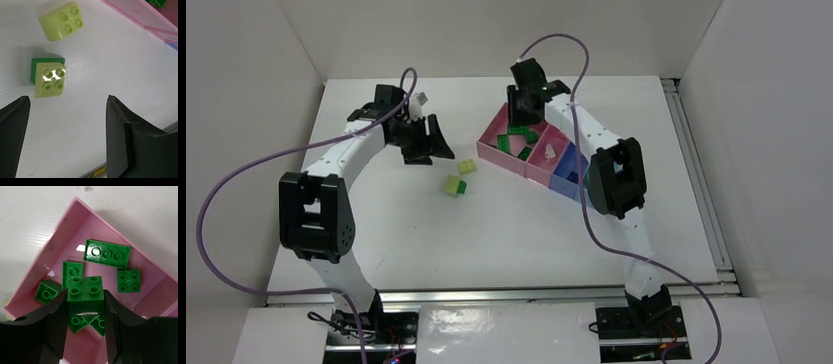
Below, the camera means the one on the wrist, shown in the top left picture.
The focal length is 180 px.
Query: I'd like the distance from the camera to the loose yellow-green lego at [60, 20]. I need it in inches. Tell me briefly.
Result: Somewhere near 8.4 inches.
Query: Quick check: width of the loose yellow-green lego at [60, 20]? I need it in inches. Tell me briefly.
Result: 1.4 inches wide.
Query: The loose yellow-green lego at [60, 20]: how long? I need it in inches. Tell me briefly.
Result: Somewhere around 1.9 inches.
